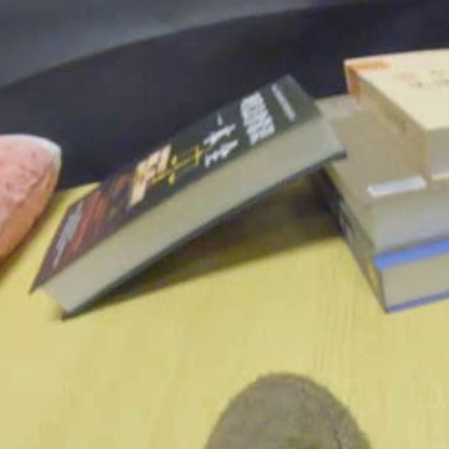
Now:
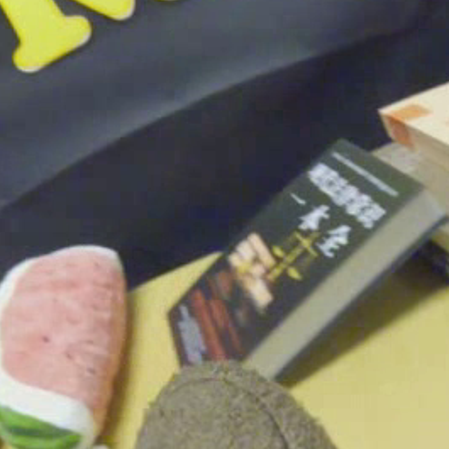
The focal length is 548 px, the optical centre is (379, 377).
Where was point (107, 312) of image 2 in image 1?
[19, 195]
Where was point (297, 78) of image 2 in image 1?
[293, 25]
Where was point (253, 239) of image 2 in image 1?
[164, 150]
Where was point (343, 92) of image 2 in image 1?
[333, 51]
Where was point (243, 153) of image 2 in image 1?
[214, 86]
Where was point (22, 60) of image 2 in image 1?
out of view
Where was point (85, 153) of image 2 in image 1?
[76, 56]
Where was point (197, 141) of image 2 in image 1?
[178, 66]
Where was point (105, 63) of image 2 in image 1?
out of view
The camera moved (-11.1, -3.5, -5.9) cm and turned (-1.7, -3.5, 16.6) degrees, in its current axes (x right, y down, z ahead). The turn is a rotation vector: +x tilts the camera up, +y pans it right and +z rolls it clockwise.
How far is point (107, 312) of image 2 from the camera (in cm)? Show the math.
Same point in image 1: (19, 195)
Lens distortion: too large to triangulate
Depth by eye ≈ 53.6 cm
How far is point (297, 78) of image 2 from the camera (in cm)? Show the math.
Same point in image 1: (293, 25)
Lens distortion: too large to triangulate
Depth by eye ≈ 58.6 cm
